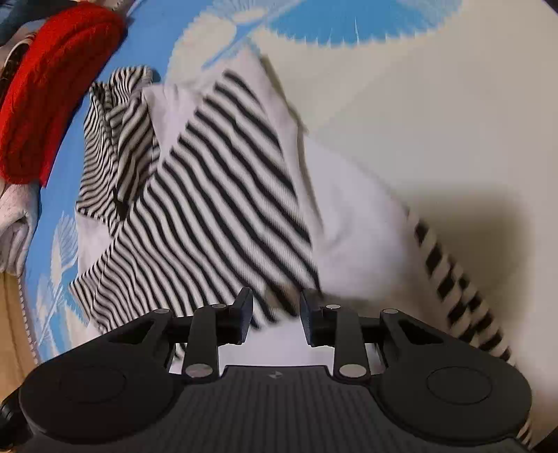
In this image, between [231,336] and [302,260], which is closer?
[231,336]

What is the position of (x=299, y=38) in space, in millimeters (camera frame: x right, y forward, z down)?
(22, 210, -198)

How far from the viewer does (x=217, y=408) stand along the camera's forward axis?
1.76 inches

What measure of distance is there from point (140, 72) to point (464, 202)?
445mm

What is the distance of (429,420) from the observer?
1.44 inches

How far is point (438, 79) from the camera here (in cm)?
14.9

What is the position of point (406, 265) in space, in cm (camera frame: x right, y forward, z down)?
(7.9, 14.5, 1.9)

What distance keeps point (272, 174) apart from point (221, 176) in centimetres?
4.7

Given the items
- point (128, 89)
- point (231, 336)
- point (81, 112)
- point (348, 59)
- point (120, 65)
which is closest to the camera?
point (231, 336)

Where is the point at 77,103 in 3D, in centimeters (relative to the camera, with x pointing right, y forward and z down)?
(-55.6, 50.2, -36.5)

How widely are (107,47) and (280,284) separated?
2.316ft

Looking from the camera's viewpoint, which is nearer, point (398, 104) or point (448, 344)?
point (448, 344)

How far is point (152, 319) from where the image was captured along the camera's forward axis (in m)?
0.082

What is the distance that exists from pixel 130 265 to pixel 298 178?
0.222 meters

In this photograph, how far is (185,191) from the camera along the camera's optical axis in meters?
0.228

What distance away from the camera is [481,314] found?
12.1 cm

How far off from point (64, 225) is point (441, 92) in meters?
0.676

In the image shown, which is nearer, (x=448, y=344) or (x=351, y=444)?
(x=351, y=444)

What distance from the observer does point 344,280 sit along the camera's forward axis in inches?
6.60

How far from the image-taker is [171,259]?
0.787 ft

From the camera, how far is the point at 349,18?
186 mm

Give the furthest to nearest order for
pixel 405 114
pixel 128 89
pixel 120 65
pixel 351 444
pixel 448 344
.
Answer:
pixel 120 65 → pixel 128 89 → pixel 405 114 → pixel 448 344 → pixel 351 444

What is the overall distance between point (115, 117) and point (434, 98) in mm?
364
